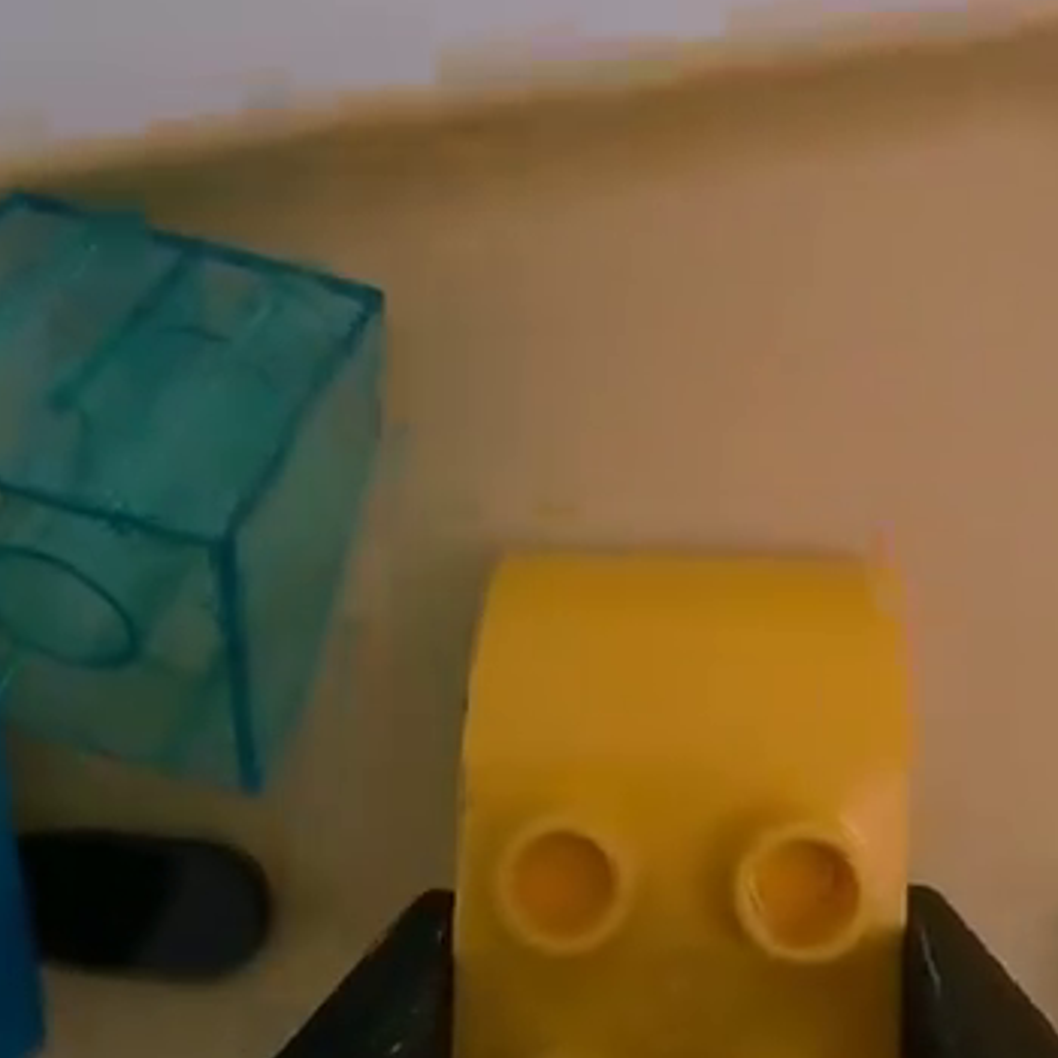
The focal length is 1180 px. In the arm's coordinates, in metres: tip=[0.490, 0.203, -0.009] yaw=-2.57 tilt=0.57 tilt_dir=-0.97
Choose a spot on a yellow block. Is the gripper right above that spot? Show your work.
Yellow block: at (678, 914)
Going straight down, the gripper lands at: (660, 959)
Gap right in the picture ≈ 0.002 m
Gap up in the picture ≈ 0.006 m
Picture right, in the arm's axes = (cos(yaw), sin(yaw)) = (cos(-2.57), sin(-2.57)) = (-0.841, -0.541)
Picture up, in the arm's axes = (-sin(yaw), cos(yaw)) = (0.541, -0.841)
Move = gap right × picture right + gap up × picture up = 0.002 × (-0.841, -0.541) + 0.006 × (0.541, -0.841) = (0.002, -0.006) m
Goal = tip + move = (0.490, 0.203) + (0.002, -0.006) = (0.492, 0.197) m
Length of the move = √(0.002² + (-0.006)²) = 0.006 m
Lined up (within 0.02 m)? 0.006 < 0.02, so yes
